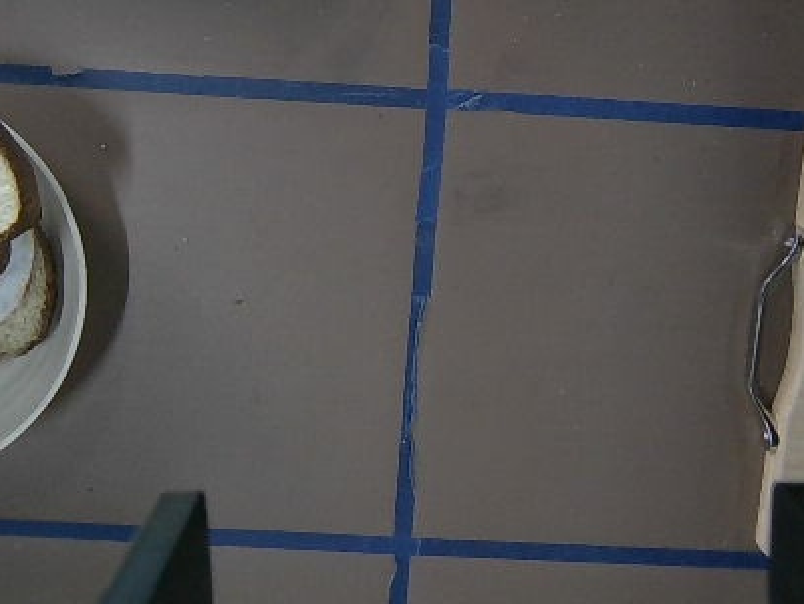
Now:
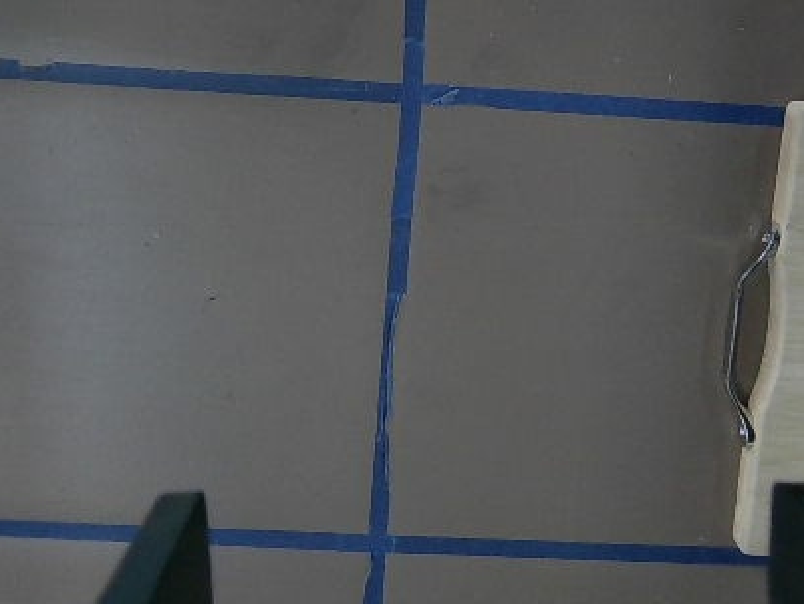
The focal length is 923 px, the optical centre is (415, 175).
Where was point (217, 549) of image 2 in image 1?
[241, 550]
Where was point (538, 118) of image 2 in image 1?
[562, 123]
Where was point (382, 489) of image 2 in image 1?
[406, 491]
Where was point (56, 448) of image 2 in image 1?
[85, 449]
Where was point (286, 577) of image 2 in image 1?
[312, 578]
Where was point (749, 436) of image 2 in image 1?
[773, 440]
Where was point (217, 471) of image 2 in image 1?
[243, 473]
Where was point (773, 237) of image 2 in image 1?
[796, 241]
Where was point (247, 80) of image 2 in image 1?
[274, 86]
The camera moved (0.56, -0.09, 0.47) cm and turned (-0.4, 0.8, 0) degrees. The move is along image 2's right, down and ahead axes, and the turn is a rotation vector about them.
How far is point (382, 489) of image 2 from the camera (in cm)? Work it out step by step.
Match in image 1: (406, 491)
Lens distortion: small
With the camera's turn undone = (406, 491) rotated by (0.4, -0.8, 0) degrees = (393, 484)
Shift in x = 393 - 382 = 11 px
Pixels from centre = 393 - 415 = -22 px
Depth = (focal length * move right - pixels from centre * move ahead) / shift = (923 * 0.56 - (-22) * 0.47) / 11 = (516.88 - (-10.34)) / 11 = 527.22 / 11 = 47.9 cm
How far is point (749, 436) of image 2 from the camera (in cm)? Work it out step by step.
Match in image 1: (773, 440)
Lens distortion: small
With the camera's turn undone = (773, 440) rotated by (0.4, -0.8, 0) degrees = (758, 432)
Shift in x = 758 - 749 = 9 px, too small to triangulate
Estimated depth: about 47.9 cm
